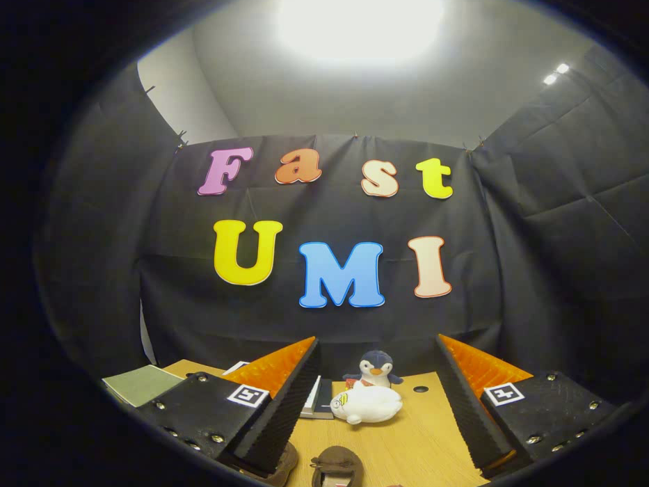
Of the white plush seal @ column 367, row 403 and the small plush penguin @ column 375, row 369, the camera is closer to the white plush seal.
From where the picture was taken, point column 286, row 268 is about 965 millimetres away.
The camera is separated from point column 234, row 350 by 867 millimetres.
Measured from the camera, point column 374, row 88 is 1895 millimetres away.
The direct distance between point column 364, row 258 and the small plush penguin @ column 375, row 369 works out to 528 millimetres.
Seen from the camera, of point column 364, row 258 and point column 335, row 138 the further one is point column 335, row 138.
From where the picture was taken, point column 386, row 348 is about 828 millimetres away.
